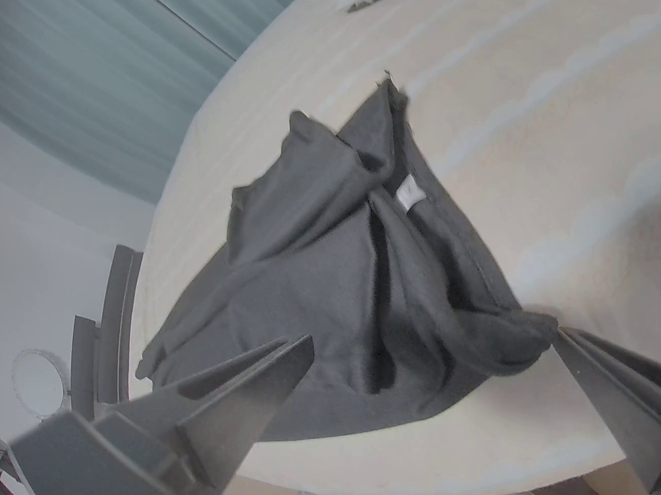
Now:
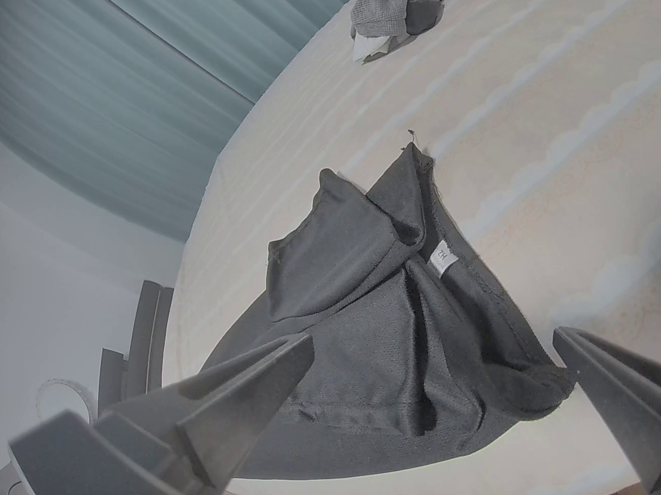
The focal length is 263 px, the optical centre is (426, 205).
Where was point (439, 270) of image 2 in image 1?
[405, 206]
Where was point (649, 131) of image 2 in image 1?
[638, 75]
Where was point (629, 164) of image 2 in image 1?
[616, 104]
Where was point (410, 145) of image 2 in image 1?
[386, 81]
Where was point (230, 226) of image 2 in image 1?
[200, 181]
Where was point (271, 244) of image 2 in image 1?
[235, 190]
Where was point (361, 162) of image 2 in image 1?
[334, 104]
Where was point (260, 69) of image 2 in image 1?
[243, 26]
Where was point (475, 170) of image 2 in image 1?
[450, 107]
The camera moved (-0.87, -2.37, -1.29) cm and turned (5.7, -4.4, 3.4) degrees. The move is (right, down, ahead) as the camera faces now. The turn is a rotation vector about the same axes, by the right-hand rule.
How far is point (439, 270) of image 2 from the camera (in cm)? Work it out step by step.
Match in image 1: (405, 206)
Lens distortion: small
With the camera's turn undone = (405, 206) rotated by (-5.7, 4.4, -3.4) degrees = (426, 233)
Parallax in y = 233 - 270 = -37 px
Pixels from centre = 233 - 205 = 28 px
Depth = (focal length * move down - pixels from centre * move ahead) / parallax = (263 * (-2.37) - 28 * (-1.29)) / (-37) = (-623.31 - (-36.12)) / (-37) = -587.19 / (-37) = 15.9 cm
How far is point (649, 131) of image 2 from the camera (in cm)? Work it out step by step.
Match in image 1: (638, 75)
Lens distortion: too large to triangulate
Depth: about 11.9 cm
